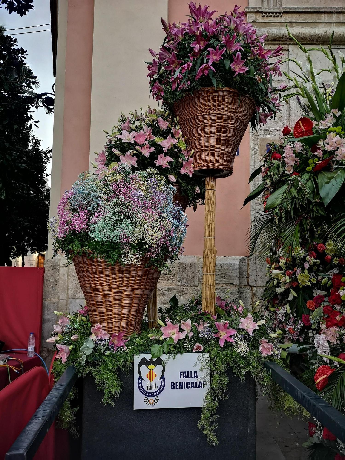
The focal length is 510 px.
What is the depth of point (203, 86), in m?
3.138
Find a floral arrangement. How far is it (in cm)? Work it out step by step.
Pixel: (176, 336)
Endpoints: (47, 340), (279, 355)
Size in the image = sqrt((279 - 47)**2 + (355 - 340)**2) = 232 px
Physical size ~ 136.0 cm
Distance = focal length * physical size / size in the image = 510 * 136.0 / 232 = 299.0 cm
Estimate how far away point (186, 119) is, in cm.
325.9
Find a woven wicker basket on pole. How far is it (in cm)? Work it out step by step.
Pixel: (214, 156)
Endpoints: (206, 310), (214, 87)
Size in the image = sqrt((214 - 206)**2 + (310 - 87)**2) = 223 px
Physical size ~ 140.1 cm
Distance = focal length * physical size / size in the image = 510 * 140.1 / 223 = 320.4 cm
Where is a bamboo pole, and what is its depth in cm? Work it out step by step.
Pixel: (209, 248)
Endpoints: (208, 312), (210, 177)
Size in the image = sqrt((210 - 208)**2 + (312 - 177)**2) = 135 px
Physical size ~ 87.0 cm
Distance = focal length * physical size / size in the image = 510 * 87.0 / 135 = 328.7 cm
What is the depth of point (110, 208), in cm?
290.7
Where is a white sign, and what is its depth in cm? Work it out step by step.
Pixel: (170, 380)
Endpoints: (133, 386), (209, 374)
Size in the image = sqrt((209 - 133)**2 + (386 - 374)**2) = 77 px
Physical size ~ 43.5 cm
Distance = focal length * physical size / size in the image = 510 * 43.5 / 77 = 288.1 cm
